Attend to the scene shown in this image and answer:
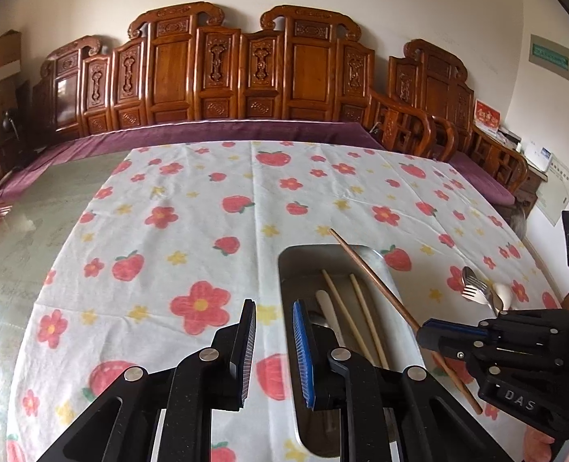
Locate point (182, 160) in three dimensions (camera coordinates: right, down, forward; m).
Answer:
(-0.229, -0.164, 0.519)

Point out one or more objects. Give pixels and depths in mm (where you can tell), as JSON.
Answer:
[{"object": "white cloth", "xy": [195, 196], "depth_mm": 416}, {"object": "table", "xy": [24, 233]}]

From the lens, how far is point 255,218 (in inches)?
15.10

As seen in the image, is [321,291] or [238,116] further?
[238,116]

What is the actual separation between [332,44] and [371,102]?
1.229 ft

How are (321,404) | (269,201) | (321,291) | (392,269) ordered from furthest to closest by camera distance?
(269,201) > (392,269) > (321,291) > (321,404)

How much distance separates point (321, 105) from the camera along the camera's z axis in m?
1.165

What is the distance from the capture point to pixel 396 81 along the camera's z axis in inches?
44.36

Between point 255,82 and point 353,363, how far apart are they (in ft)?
4.198

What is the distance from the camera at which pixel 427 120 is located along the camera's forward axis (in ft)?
2.369

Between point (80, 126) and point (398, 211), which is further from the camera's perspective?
point (80, 126)

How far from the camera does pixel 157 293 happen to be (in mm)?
263

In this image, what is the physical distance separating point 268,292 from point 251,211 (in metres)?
0.155

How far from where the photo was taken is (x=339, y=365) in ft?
0.241

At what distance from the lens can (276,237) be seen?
354 mm

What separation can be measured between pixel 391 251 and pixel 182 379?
0.355 meters

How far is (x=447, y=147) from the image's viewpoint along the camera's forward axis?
0.780m

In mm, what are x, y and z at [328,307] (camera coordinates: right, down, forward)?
(49, 84, 263)
